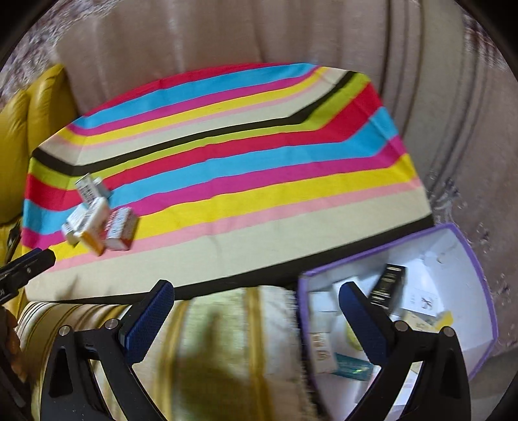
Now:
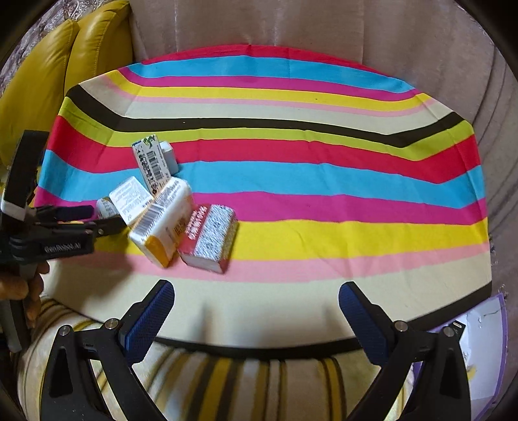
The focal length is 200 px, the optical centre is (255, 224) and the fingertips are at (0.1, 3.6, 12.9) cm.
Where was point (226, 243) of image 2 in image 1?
[126, 229]
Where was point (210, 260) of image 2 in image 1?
[115, 239]
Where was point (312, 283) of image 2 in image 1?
[182, 244]
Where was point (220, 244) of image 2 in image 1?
[120, 229]
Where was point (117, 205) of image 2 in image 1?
[71, 223]
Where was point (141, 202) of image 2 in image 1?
[82, 217]
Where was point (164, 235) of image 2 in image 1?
[93, 231]
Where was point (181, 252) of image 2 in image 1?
[102, 239]
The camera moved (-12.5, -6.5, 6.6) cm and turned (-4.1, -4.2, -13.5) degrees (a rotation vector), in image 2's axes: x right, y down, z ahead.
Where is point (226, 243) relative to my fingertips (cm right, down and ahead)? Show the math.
In image 1: (126, 229)
Lens distortion: too large to triangulate
Depth by eye ≈ 17.0 cm
Right of the camera = (x − centre x) × depth ÷ focal length = (226 − 255) × 17.0 ÷ 200 = -2.5 cm
Down from the camera = (y − centre y) × depth ÷ focal length = (243 − 224) × 17.0 ÷ 200 = 1.6 cm
Offset = (right, down, depth) − fingertips = (-2.5, 1.6, 17.0) − (0.1, 3.6, 12.9) = (-2.6, -2.0, 4.1) cm
If I closed now, would that point be between the fingertips? no
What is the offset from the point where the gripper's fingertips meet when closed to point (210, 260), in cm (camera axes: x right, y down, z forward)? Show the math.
In image 1: (115, 239)
Lens distortion: too large to triangulate
Depth by eye ≈ 15.7 cm
Right of the camera ≈ -3.6 cm
Down from the camera ≈ 3.0 cm
Offset = (right, down, depth) − fingertips = (-3.6, 3.0, 15.7) − (0.1, 3.6, 12.9) = (-3.7, -0.6, 2.8) cm
If I closed now, would that point be between the fingertips? no
